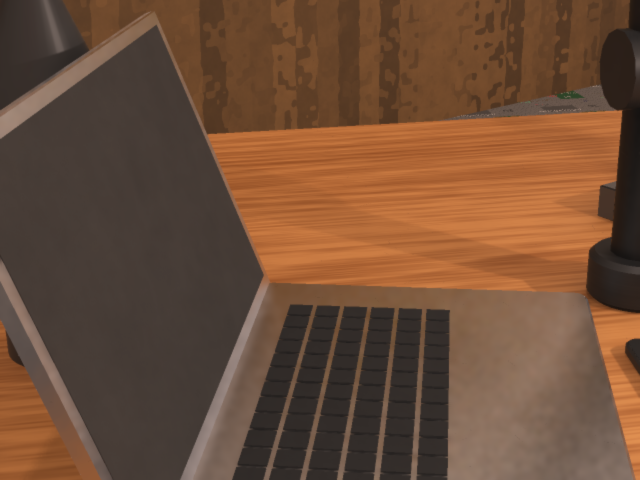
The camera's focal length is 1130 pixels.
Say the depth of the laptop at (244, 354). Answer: It's roughly 72.0 centimetres from the lens.
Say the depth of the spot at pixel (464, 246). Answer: It's roughly 92.4 centimetres from the lens.
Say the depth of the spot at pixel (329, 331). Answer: It's roughly 74.8 centimetres from the lens.
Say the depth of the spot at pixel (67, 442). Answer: It's roughly 48.8 centimetres from the lens.
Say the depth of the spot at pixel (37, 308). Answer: It's roughly 48.5 centimetres from the lens.
